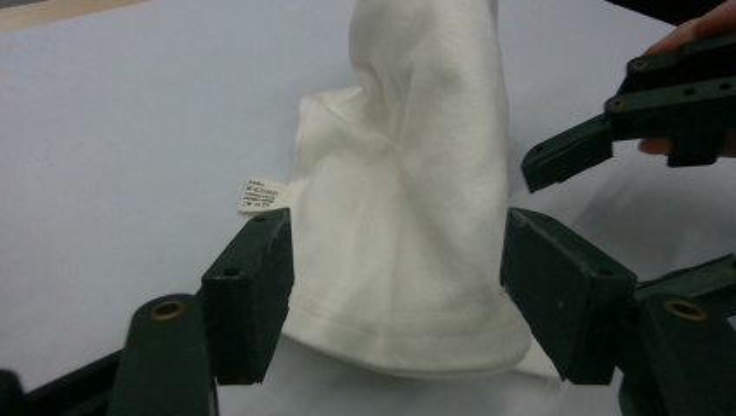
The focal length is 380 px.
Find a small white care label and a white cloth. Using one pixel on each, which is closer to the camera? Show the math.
Small white care label: at (264, 198), depth ≈ 19.6 cm
White cloth: at (427, 186), depth ≈ 12.5 cm
Comparison: 12.5 < 19.6
Answer: white cloth
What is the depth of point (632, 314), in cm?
6.2
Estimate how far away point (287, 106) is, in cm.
24.7
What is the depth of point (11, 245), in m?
0.166
